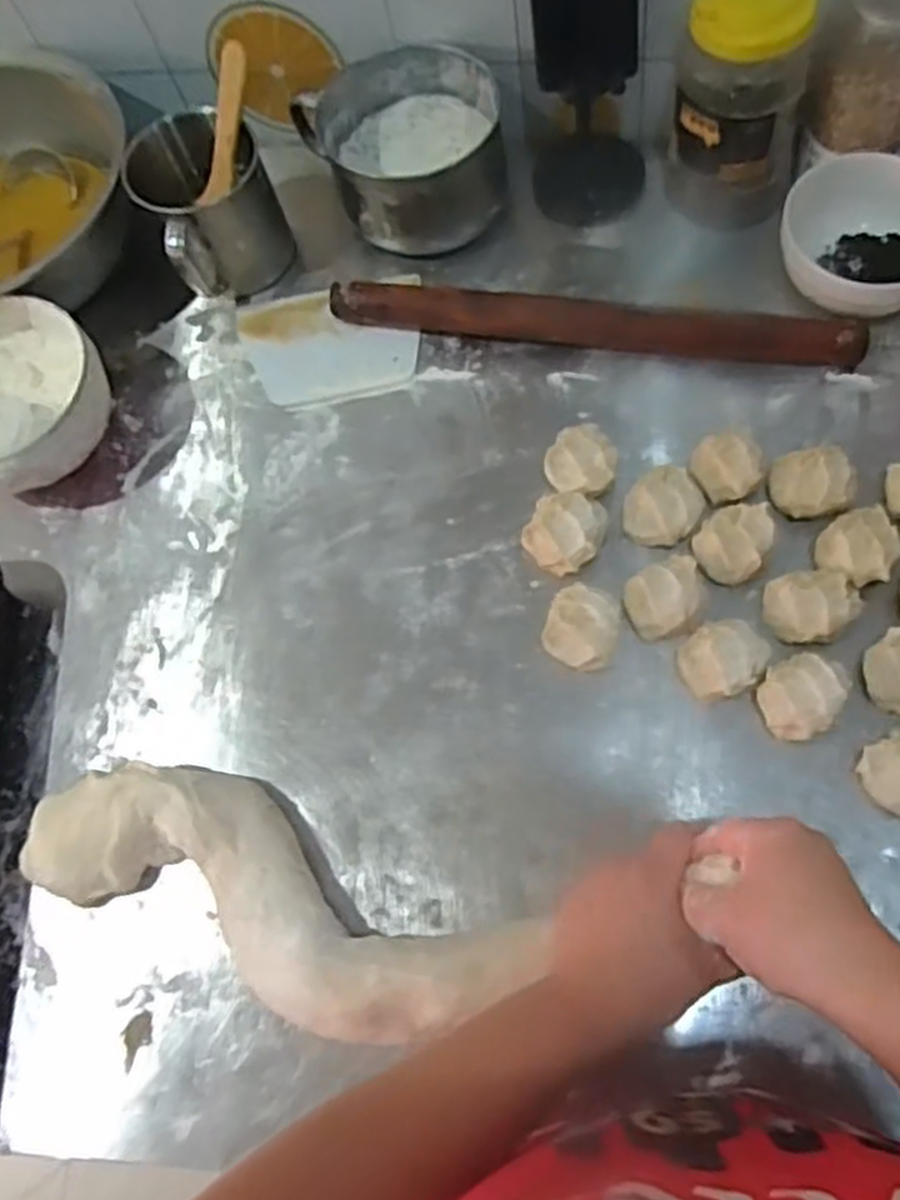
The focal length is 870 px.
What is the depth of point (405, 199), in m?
0.702
